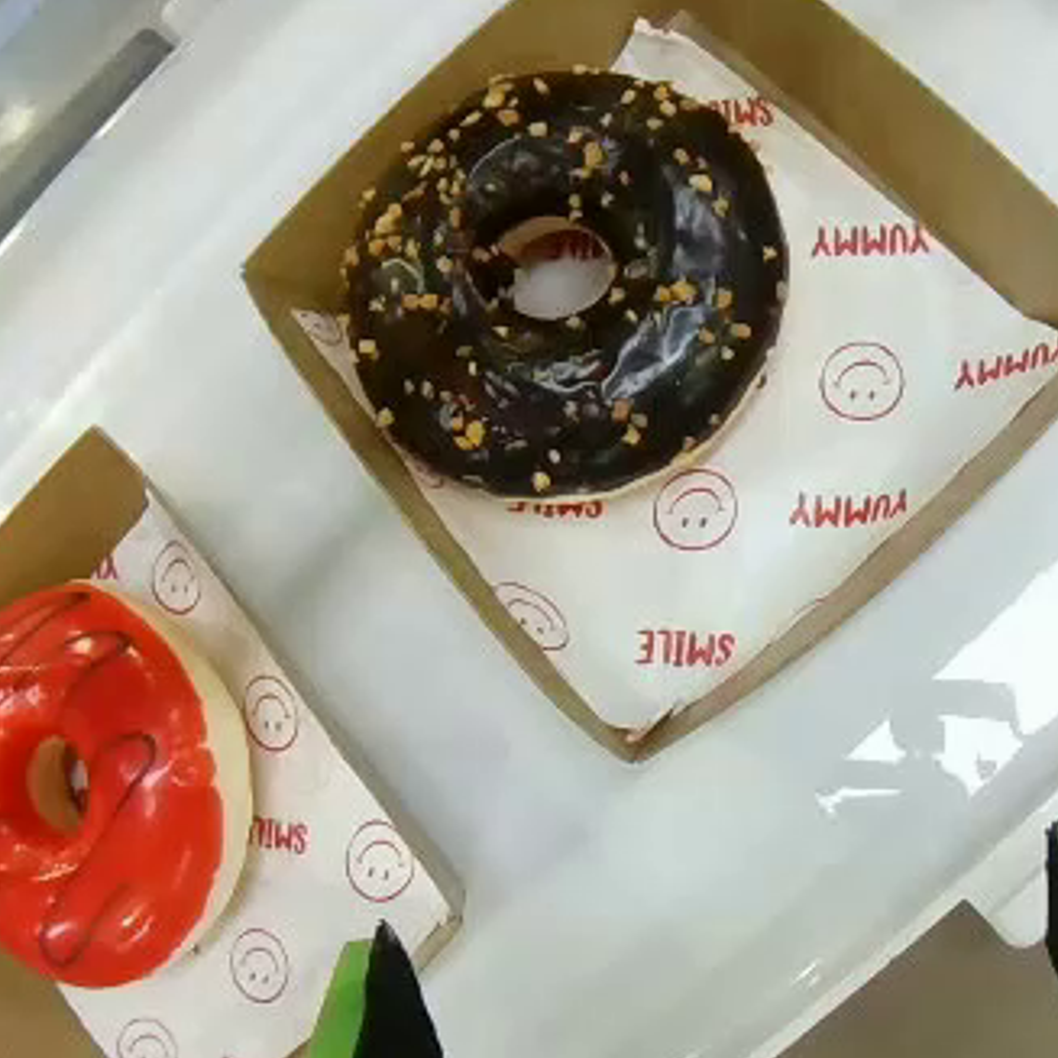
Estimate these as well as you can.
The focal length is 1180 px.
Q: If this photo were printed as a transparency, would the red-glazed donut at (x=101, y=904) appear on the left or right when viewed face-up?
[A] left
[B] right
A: [A]
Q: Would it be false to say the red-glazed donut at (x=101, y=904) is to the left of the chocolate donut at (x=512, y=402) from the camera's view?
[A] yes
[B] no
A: [B]
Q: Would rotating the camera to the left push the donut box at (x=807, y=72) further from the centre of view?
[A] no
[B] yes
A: [B]
